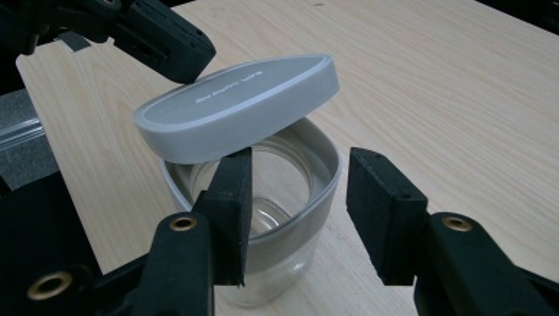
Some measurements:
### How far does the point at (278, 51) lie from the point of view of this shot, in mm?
375 millimeters

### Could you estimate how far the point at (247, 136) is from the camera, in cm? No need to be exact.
10 centimeters

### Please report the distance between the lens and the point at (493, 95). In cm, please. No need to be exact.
34 centimeters

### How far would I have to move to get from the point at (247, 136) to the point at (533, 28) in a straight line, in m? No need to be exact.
0.53 meters

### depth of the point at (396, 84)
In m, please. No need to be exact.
0.35 meters

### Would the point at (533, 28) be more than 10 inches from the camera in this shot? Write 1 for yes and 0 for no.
1

